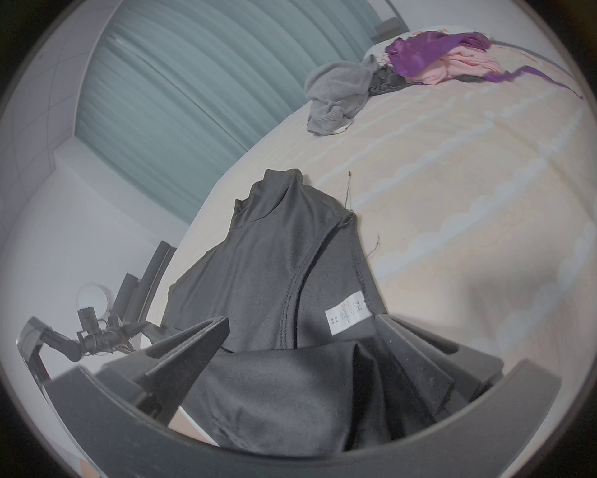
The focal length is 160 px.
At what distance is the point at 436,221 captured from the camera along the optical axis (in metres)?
0.098

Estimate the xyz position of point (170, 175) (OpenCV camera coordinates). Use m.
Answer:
(-1.627, -0.807, 1.627)

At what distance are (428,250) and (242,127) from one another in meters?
1.702

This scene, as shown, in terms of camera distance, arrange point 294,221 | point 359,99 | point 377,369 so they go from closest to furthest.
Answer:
point 377,369 → point 294,221 → point 359,99

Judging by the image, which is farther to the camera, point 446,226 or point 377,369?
point 446,226

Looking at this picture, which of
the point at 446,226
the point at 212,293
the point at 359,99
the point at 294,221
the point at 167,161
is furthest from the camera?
the point at 167,161

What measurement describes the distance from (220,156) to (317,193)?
69.52 inches

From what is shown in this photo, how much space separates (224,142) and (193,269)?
5.023 ft

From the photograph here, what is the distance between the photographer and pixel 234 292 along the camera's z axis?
8.21 inches

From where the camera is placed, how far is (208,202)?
92.3 centimetres

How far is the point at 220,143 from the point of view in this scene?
1391 mm

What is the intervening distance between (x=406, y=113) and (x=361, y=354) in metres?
0.312

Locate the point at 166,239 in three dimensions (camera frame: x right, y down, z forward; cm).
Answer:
(-192.3, 0.3, 193.1)

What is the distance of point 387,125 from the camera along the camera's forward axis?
0.640 ft

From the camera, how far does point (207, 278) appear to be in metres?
0.290

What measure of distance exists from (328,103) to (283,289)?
13.27 inches

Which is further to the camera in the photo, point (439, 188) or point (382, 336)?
point (439, 188)

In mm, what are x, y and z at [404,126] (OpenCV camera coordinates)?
(148, -157, 171)

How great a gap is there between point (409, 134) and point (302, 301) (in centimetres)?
23.4

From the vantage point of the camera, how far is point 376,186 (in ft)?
0.504

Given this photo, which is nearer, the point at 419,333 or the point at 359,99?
the point at 419,333

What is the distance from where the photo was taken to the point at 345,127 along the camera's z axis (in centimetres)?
26.9

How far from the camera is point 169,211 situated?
2.089 meters
